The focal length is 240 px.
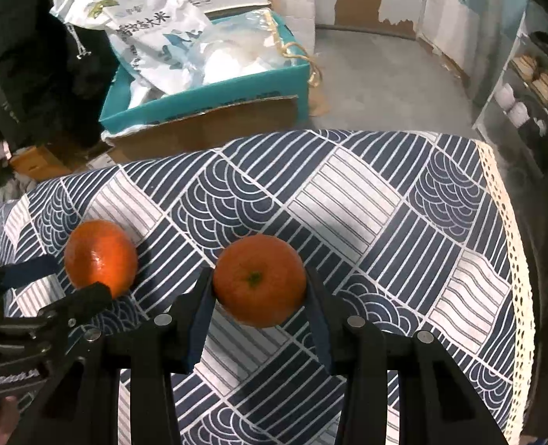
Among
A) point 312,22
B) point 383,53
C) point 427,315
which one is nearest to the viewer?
point 427,315

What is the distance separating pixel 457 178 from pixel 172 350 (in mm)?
256

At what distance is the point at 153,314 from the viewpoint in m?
0.171

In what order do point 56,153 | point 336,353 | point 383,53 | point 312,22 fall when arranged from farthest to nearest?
point 383,53
point 312,22
point 56,153
point 336,353

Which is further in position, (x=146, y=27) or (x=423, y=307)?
(x=146, y=27)

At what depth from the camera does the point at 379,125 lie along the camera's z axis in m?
0.732

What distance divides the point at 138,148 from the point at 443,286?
0.472m

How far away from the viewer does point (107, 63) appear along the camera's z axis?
0.331m

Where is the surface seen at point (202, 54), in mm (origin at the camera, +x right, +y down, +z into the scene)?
(-113, -275, 313)

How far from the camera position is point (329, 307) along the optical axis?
0.085 metres

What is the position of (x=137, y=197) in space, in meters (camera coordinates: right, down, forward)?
(-0.124, -0.023, 0.195)

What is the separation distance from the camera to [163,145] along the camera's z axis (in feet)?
1.235

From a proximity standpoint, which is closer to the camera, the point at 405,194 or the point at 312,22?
the point at 405,194

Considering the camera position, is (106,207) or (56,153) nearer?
(106,207)

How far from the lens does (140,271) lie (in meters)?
0.185

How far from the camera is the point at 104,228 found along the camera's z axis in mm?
151

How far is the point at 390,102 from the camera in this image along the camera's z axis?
781mm

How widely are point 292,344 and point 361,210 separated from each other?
0.118m

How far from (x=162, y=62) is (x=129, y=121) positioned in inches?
4.94

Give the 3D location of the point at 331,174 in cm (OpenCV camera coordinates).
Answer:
(4.8, -3.9, 19.2)

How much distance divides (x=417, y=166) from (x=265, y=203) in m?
0.144

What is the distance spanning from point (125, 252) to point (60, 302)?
0.244ft

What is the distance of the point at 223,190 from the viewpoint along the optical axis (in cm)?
19.5
